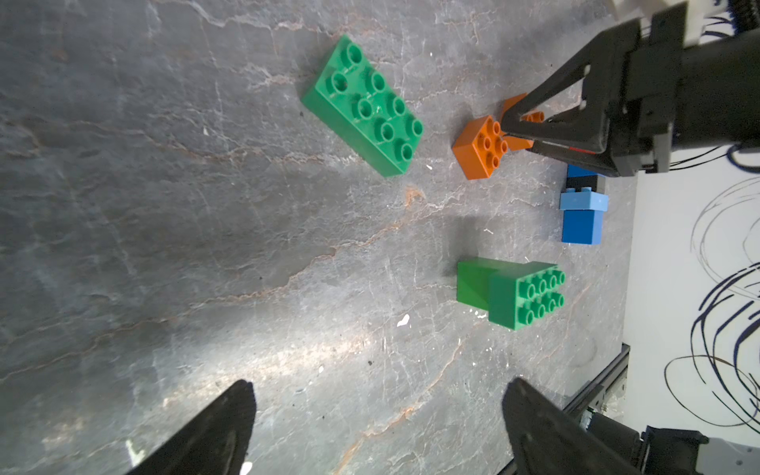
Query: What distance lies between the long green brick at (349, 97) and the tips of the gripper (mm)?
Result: 121 millimeters.
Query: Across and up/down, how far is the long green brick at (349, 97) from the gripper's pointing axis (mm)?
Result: 13 millimeters left, 88 millimeters up.
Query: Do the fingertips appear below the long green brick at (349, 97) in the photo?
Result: Yes.
